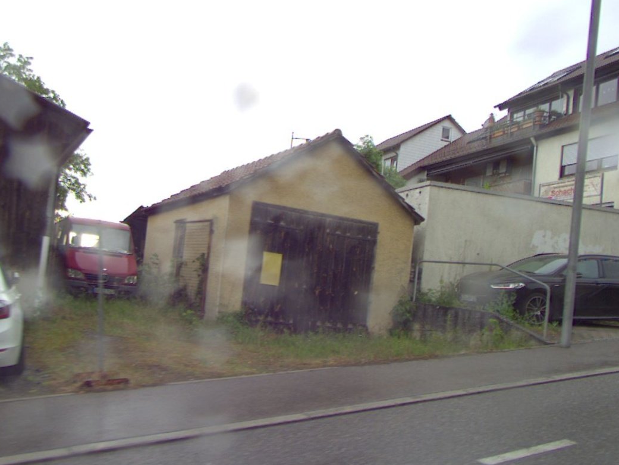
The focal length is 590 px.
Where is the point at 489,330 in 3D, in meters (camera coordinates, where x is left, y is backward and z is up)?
(-3.22, -11.27, -1.73)

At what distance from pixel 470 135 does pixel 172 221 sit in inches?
981

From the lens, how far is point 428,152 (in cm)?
3749

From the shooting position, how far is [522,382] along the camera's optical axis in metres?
7.36

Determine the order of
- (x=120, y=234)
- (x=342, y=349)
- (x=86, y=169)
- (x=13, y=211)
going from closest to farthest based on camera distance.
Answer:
(x=342, y=349)
(x=13, y=211)
(x=120, y=234)
(x=86, y=169)

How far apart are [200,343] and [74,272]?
5.21m

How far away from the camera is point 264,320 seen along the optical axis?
11.8 m

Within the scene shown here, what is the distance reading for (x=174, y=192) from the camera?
615 inches

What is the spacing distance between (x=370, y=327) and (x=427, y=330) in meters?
1.20

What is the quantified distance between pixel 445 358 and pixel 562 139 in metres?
21.2

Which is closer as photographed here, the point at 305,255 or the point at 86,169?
the point at 305,255

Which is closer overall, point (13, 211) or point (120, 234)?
point (13, 211)

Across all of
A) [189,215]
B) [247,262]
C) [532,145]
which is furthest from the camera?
[532,145]

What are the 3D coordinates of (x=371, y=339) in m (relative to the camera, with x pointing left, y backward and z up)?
(-1.09, -10.79, -1.86)

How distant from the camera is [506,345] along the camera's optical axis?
997 centimetres

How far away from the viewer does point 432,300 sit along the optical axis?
42.7ft

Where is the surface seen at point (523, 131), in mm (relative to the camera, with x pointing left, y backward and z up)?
(-9495, -28497, 4341)

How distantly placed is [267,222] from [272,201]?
432 mm

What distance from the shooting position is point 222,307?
11.2m

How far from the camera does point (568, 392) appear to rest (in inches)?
275

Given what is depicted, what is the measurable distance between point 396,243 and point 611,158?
1473cm

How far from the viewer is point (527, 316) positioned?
484 inches
